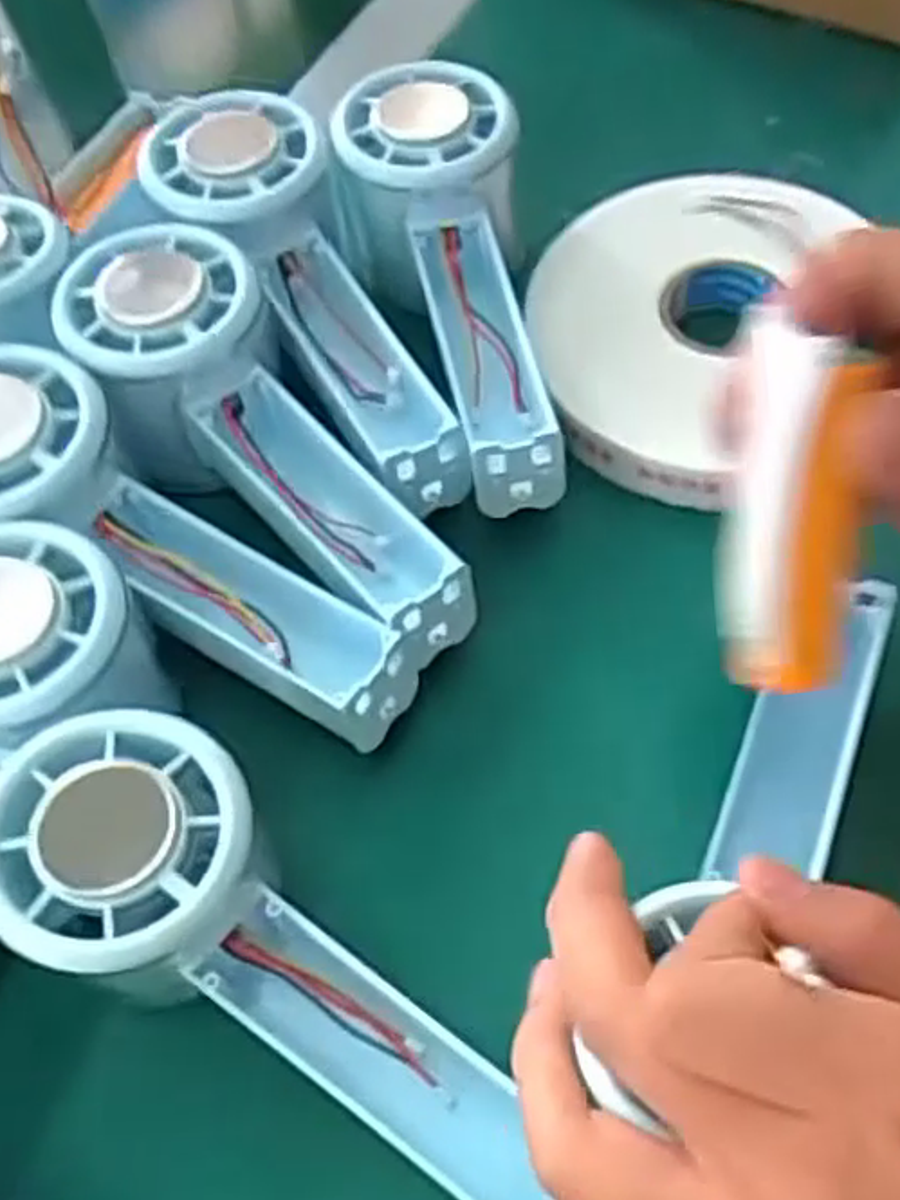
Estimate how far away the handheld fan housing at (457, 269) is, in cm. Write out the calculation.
Edges: (425, 61), (492, 518)
Real size ≈ 14.3 cm
Apparent size = sqrt((492 - 425)^2 + (518 - 61)^2) = 462 px
Focal length ≈ 1150 px
Distance = focal length * real size / apparent size = 1150 * 14.3 / 462 = 35.6 cm
